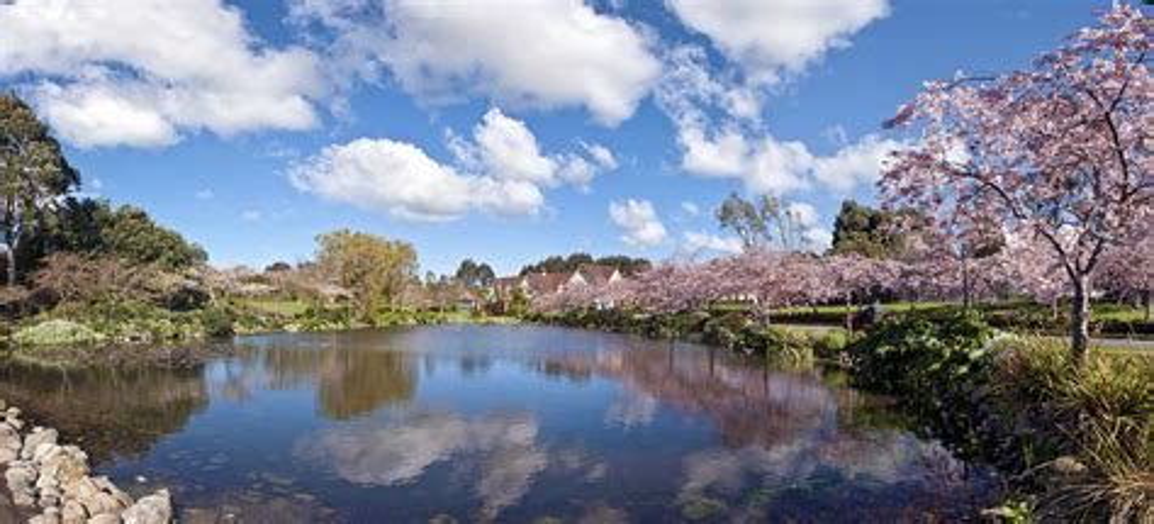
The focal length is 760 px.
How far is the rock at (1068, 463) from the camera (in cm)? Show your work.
Edges: (1050, 465), (1083, 464)
Physical span ~ 33.1 cm
Span in pixels = sqrt((1083 - 1050)**2 + (465 - 464)**2) = 33 px
Distance = focal length * physical span / span in pixels = 760 * 33.1 / 33 = 762.3 cm
